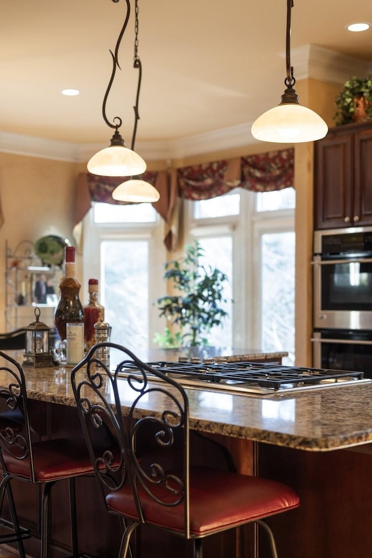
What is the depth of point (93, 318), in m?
3.432
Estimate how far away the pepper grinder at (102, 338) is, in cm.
318.2
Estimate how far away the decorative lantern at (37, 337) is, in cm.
324.6
